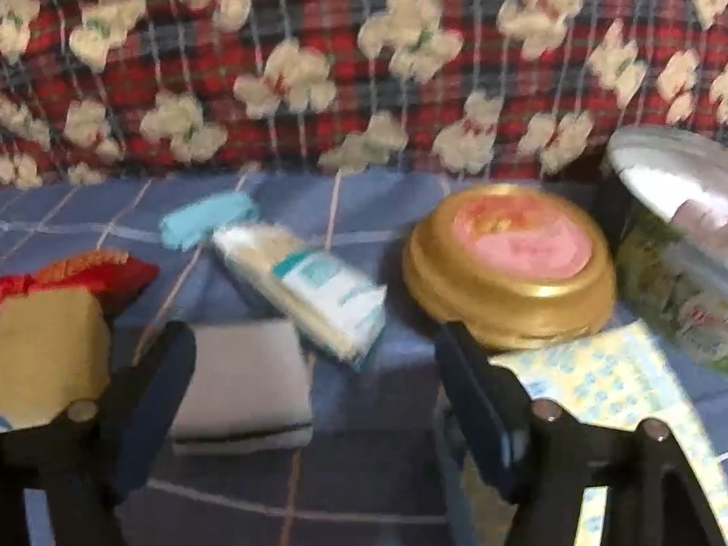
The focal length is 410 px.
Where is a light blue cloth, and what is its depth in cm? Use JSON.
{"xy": [189, 224], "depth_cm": 29.0}
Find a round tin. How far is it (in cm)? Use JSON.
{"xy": [511, 261], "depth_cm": 17.6}
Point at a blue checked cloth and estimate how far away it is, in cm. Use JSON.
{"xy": [331, 537], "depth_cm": 12.2}
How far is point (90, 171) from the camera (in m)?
0.387
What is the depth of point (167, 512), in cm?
12.9
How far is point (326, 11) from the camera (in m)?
0.272
